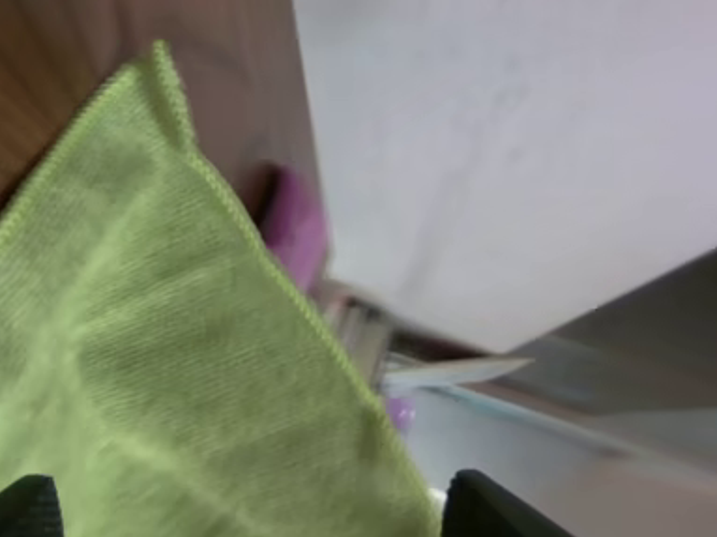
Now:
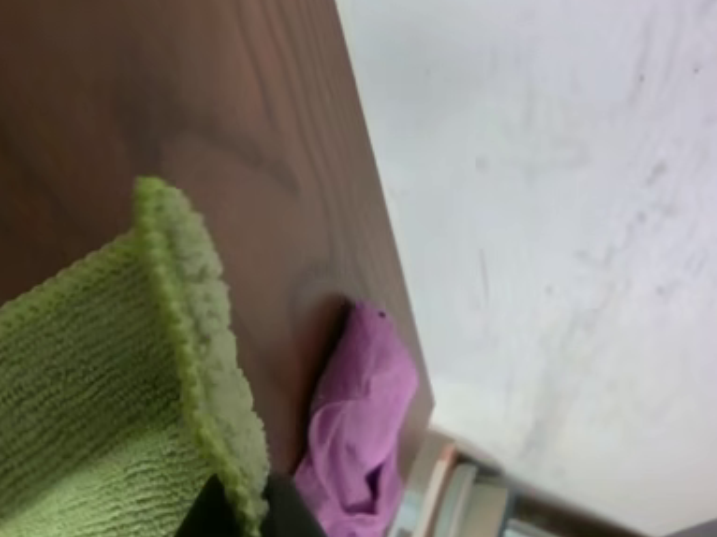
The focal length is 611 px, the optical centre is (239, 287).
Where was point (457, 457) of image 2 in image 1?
[351, 301]
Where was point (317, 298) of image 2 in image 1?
[258, 161]
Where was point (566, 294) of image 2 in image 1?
[442, 158]
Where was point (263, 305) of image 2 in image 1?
[223, 174]
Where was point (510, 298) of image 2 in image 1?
[398, 162]
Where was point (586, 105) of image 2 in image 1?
[464, 11]
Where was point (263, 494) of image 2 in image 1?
on the gripper
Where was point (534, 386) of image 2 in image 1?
[414, 235]
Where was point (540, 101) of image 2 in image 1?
[430, 6]
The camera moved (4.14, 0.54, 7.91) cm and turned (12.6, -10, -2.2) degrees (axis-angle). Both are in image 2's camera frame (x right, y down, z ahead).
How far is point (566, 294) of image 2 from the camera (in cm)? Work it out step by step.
Same point in image 1: (442, 158)
Lens distortion: small
With the camera's turn undone = (442, 158) rotated by (-12.6, 10, 2.2) degrees = (566, 300)
Disparity in y = 300 - 294 = 6 px, too small to triangulate
Depth by eye ≈ 44.4 cm
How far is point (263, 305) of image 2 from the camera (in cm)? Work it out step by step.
Same point in image 1: (223, 174)
Lens distortion: small
With the camera's turn undone = (223, 174) rotated by (-12.6, 10, 2.2) degrees = (332, 311)
Disparity in x = 332 - 263 = 69 px
Pixels from centre = 332 - 239 = 93 px
Depth = (focal length × move right - pixels from centre × move ahead) / disparity = (611 × 4.14 - 93 × 7.91) / 69 = (2529.54 - 735.63) / 69 = 1793.91 / 69 = 26.0 cm
